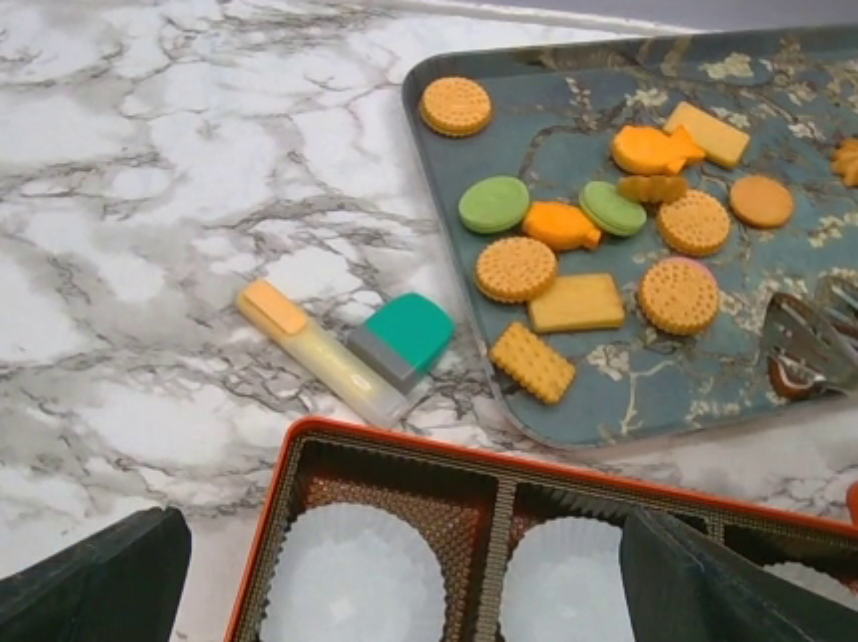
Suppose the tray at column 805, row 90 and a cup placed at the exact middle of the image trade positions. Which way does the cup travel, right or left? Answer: right
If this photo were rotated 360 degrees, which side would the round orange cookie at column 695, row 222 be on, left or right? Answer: right
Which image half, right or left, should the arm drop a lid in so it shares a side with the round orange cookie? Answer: right
